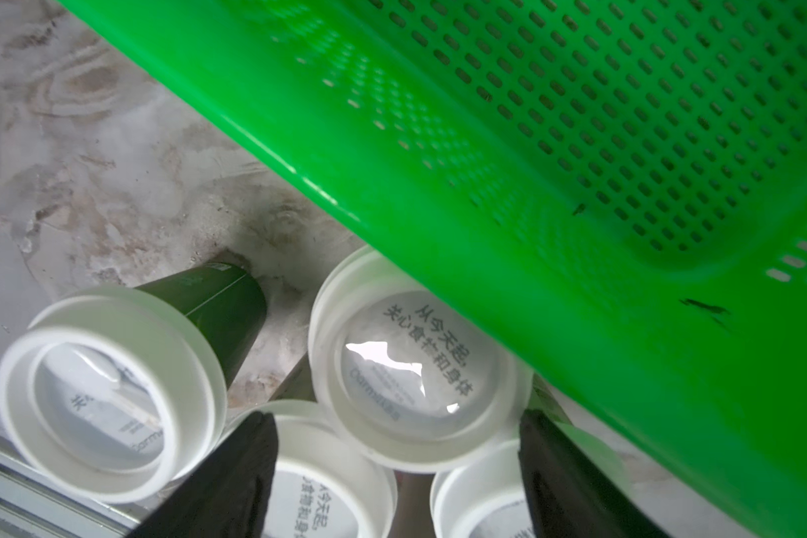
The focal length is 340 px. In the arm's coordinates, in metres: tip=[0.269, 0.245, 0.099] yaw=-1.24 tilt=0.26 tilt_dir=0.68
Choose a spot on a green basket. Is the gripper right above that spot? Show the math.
Green basket: pixel (589, 122)
Spot straight below the gripper: (404, 392)
Error right in the picture ≈ 0.075 m
Error up in the picture ≈ 0.084 m
Picture right, in the arm's axes = (cos(yaw), sin(yaw)) = (cos(-1.24), sin(-1.24)) = (0.325, -0.946)
Picture up, in the arm's axes = (-sin(yaw), cos(yaw)) = (0.946, 0.325)
Move = error right × picture right + error up × picture up = 0.075 × (0.325, -0.946) + 0.084 × (0.946, 0.325) = (0.104, -0.044) m
New position = tip + move = (0.269, 0.245) + (0.104, -0.044) = (0.373, 0.201) m
Distance to move = √(0.104² + (-0.044)²) = 0.113 m
Lined up (within 0.02 m)? 0.113 ≥ 0.02, so no
